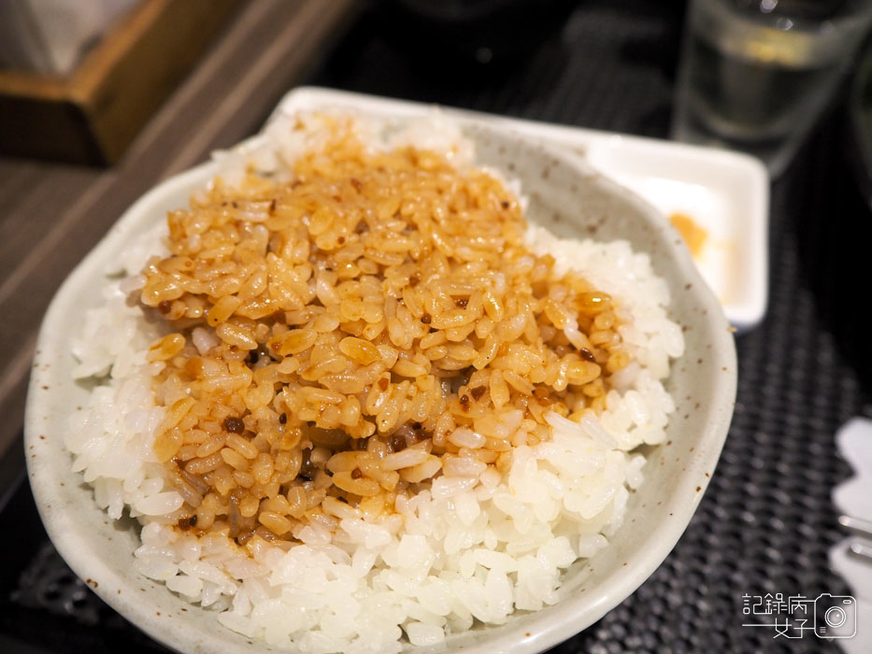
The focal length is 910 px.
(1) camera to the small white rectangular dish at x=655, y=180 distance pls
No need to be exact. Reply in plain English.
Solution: The small white rectangular dish at x=655, y=180 appears at a camera distance of 24 cm.
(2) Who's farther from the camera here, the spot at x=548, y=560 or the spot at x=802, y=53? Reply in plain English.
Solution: For the spot at x=548, y=560 versus the spot at x=802, y=53, the deeper object is the spot at x=802, y=53.
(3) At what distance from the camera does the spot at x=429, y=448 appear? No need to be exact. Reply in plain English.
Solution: The distance from the camera to the spot at x=429, y=448 is 15 cm.
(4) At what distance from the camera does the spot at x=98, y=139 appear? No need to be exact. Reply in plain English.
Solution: From the lens, the spot at x=98, y=139 is about 23 cm away.
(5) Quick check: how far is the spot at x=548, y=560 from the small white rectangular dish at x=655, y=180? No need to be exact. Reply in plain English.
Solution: The spot at x=548, y=560 and the small white rectangular dish at x=655, y=180 are 13 cm apart.
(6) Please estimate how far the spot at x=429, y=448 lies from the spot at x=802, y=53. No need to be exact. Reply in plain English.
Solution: As the crow flies, the spot at x=429, y=448 to the spot at x=802, y=53 is 17 cm.
